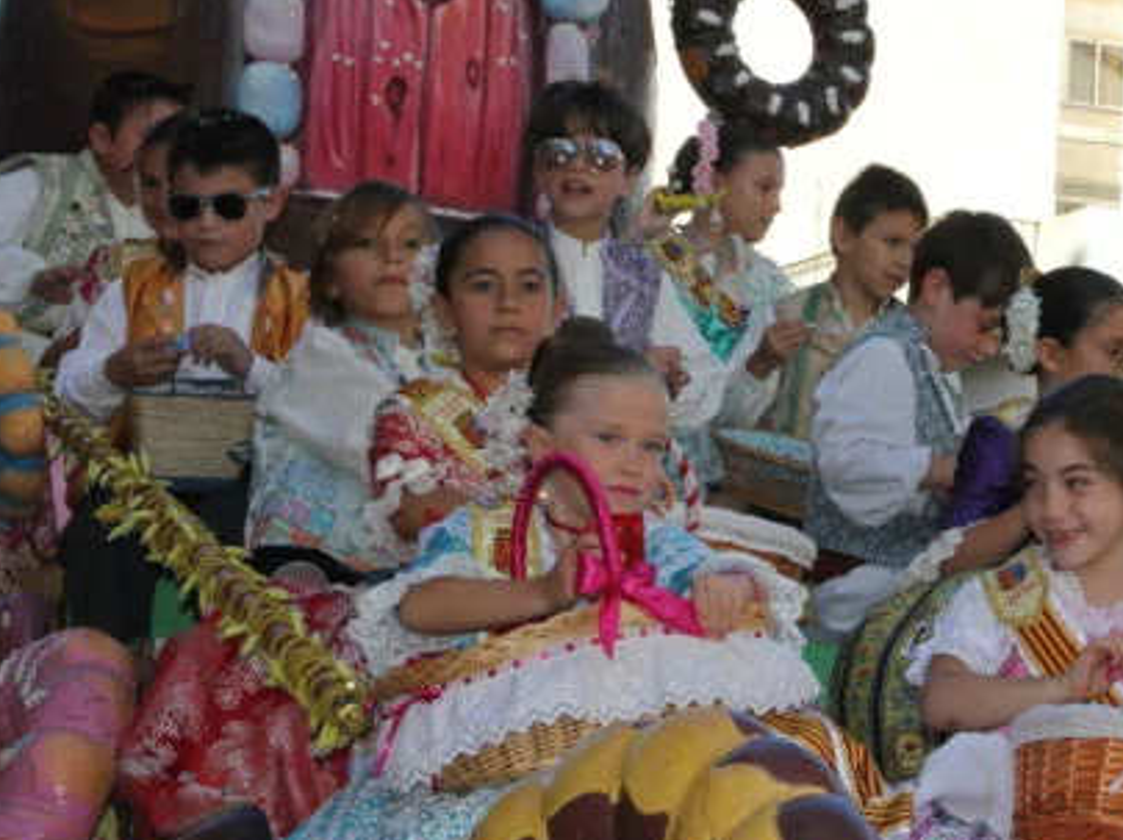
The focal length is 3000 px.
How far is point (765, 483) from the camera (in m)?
7.594
